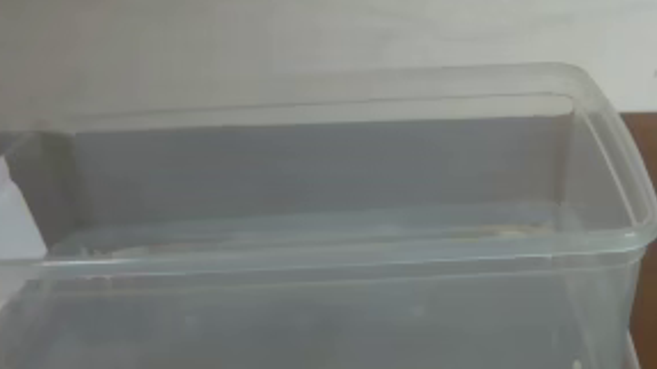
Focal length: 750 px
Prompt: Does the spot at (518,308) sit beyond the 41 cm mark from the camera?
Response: No

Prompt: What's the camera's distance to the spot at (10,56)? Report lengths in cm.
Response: 66.1 cm

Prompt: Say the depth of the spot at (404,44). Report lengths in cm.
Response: 60.0 cm

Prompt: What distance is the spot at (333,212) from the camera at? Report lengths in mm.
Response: 473 mm

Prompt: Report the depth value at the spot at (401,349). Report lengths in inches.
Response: 11.6 in

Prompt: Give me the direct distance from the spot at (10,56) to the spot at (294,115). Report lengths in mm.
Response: 329 mm

